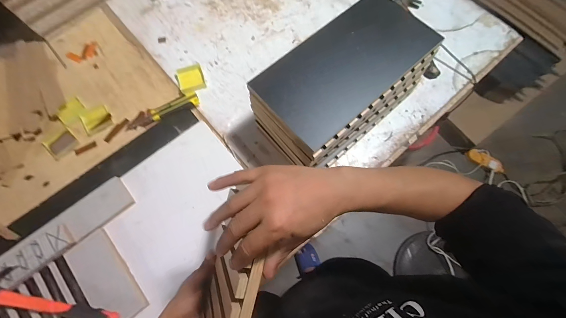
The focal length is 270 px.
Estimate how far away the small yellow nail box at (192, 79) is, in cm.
69.5
